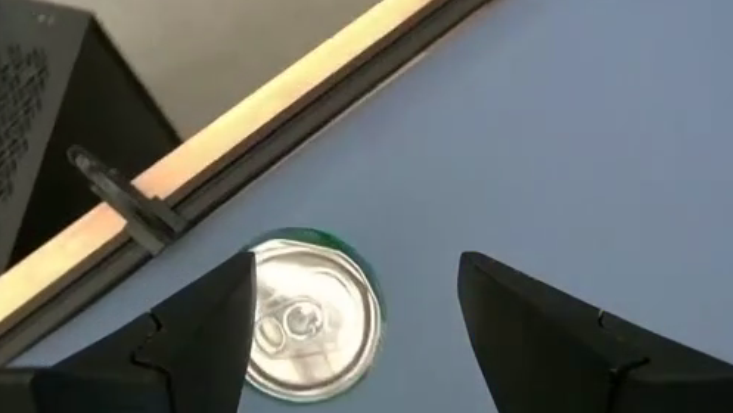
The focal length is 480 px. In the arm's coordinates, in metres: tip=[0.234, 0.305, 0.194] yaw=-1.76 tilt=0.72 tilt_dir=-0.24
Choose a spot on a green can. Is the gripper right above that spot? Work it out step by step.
Green can: at (303, 319)
Where the gripper would land: (338, 308)
Error right in the picture ≈ -0.012 m
Error up in the picture ≈ -0.003 m
Picture right, in the arm's axes = (cos(yaw), sin(yaw)) = (cos(-1.76), sin(-1.76)) = (-0.188, -0.982)
Picture up, in the arm's axes = (-sin(yaw), cos(yaw)) = (0.982, -0.188)
Move = error right * picture right + error up * picture up = -0.012 * (-0.188, -0.982) + (-0.003) * (0.982, -0.188) = (-0.001, 0.012) m
New position = tip + move = (0.234, 0.305) + (-0.001, 0.012) = (0.233, 0.317) m
Length of the move = sqrt((-0.001)^2 + 0.012^2) = 0.012 m
Lined up (within 0.02 m)? 0.012 < 0.02, so yes
